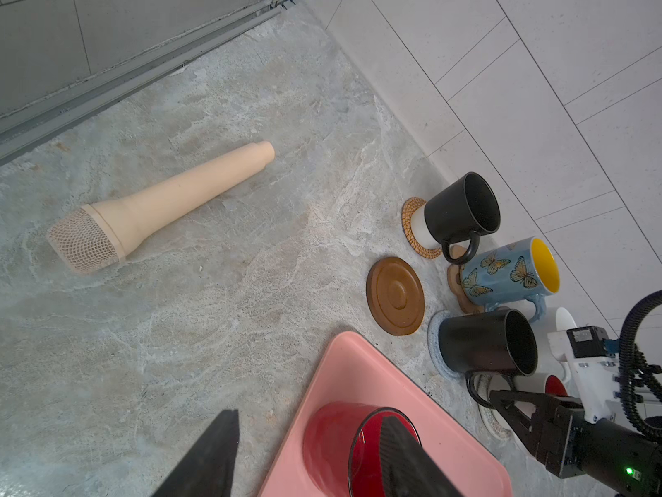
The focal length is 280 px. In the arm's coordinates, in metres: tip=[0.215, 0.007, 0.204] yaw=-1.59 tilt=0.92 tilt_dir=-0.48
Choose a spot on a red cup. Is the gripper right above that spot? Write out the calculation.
Red cup: pixel (343, 428)
Going straight down, the gripper lands at: (197, 388)
Error right in the picture ~ 0.119 m
Error up in the picture ~ -0.034 m
Picture right, in the arm's axes = (cos(yaw), sin(yaw)) = (cos(-1.59), sin(-1.59)) = (-0.019, -1.000)
Picture up, in the arm's axes = (-sin(yaw), cos(yaw)) = (1.000, -0.019)
Move = error right * picture right + error up * picture up = 0.119 * (-0.019, -1.000) + (-0.034) * (1.000, -0.019) = (-0.036, -0.118) m
Goal = tip + move = (0.215, 0.007) + (-0.036, -0.118) = (0.179, -0.111) m
Length of the move = sqrt((-0.036)**2 + (-0.118)**2) = 0.123 m
Lined up (within 0.02 m)? 0.123 >= 0.02, so no
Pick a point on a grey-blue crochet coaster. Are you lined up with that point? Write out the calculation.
Grey-blue crochet coaster: pixel (442, 314)
Going straight down, the gripper lands at: (197, 388)
Error right in the picture ~ 0.375 m
Error up in the picture ~ 0.089 m
Picture right, in the arm's axes = (cos(yaw), sin(yaw)) = (cos(-1.59), sin(-1.59)) = (-0.019, -1.000)
Picture up, in the arm's axes = (-sin(yaw), cos(yaw)) = (1.000, -0.019)
Move = error right * picture right + error up * picture up = 0.375 * (-0.019, -1.000) + 0.089 * (1.000, -0.019) = (0.082, -0.377) m
Goal = tip + move = (0.215, 0.007) + (0.082, -0.377) = (0.297, -0.370) m
Length of the move = sqrt(0.082**2 + (-0.377)**2) = 0.386 m
Lined up (within 0.02 m)? 0.386 >= 0.02, so no
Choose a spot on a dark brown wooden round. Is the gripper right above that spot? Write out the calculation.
Dark brown wooden round: pixel (395, 297)
Going straight down, the gripper lands at: (197, 388)
Error right in the picture ~ 0.265 m
Error up in the picture ~ 0.105 m
Picture right, in the arm's axes = (cos(yaw), sin(yaw)) = (cos(-1.59), sin(-1.59)) = (-0.019, -1.000)
Picture up, in the arm's axes = (-sin(yaw), cos(yaw)) = (1.000, -0.019)
Move = error right * picture right + error up * picture up = 0.265 * (-0.019, -1.000) + 0.105 * (1.000, -0.019) = (0.100, -0.267) m
Goal = tip + move = (0.215, 0.007) + (0.100, -0.267) = (0.315, -0.260) m
Length of the move = sqrt(0.100**2 + (-0.267)**2) = 0.285 m
Lined up (within 0.02 m)? 0.285 >= 0.02, so no
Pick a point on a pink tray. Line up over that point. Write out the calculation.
Pink tray: pixel (357, 375)
Going straight down, the gripper lands at: (197, 388)
Error right in the picture ~ 0.189 m
Error up in the picture ~ 0.006 m
Picture right, in the arm's axes = (cos(yaw), sin(yaw)) = (cos(-1.59), sin(-1.59)) = (-0.019, -1.000)
Picture up, in the arm's axes = (-sin(yaw), cos(yaw)) = (1.000, -0.019)
Move = error right * picture right + error up * picture up = 0.189 * (-0.019, -1.000) + 0.006 * (1.000, -0.019) = (0.002, -0.189) m
Goal = tip + move = (0.215, 0.007) + (0.002, -0.189) = (0.217, -0.182) m
Length of the move = sqrt(0.002**2 + (-0.189)**2) = 0.189 m
Lined up before moving (within 0.02 m)? 0.189 >= 0.02, so no
